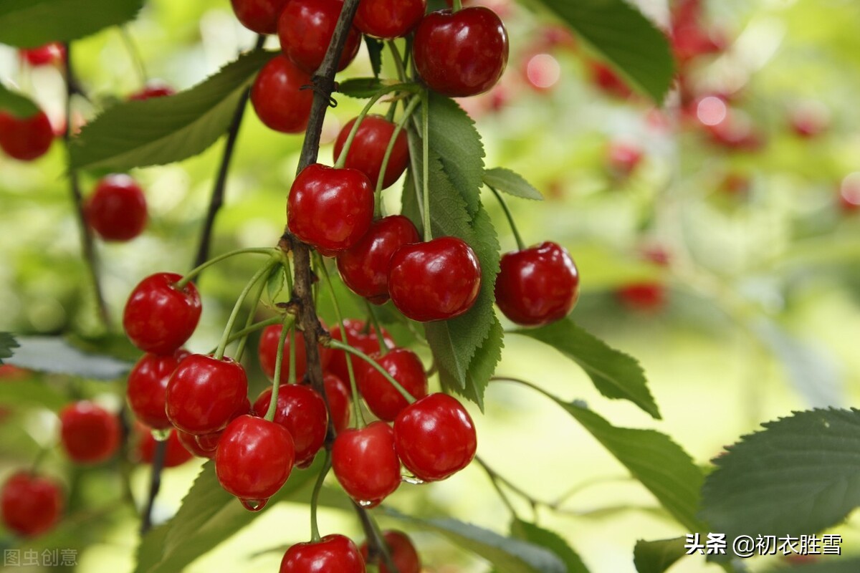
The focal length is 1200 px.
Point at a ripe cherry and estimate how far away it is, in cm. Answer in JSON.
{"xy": [434, 279], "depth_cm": 24.5}
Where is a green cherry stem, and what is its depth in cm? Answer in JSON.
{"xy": [509, 218], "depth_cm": 30.0}
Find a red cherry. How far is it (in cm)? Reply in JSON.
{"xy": [460, 51], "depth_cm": 26.1}
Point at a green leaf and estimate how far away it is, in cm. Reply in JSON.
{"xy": [167, 122], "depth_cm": 30.5}
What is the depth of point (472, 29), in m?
0.263
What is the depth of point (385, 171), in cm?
27.3
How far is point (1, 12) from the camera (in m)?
0.311
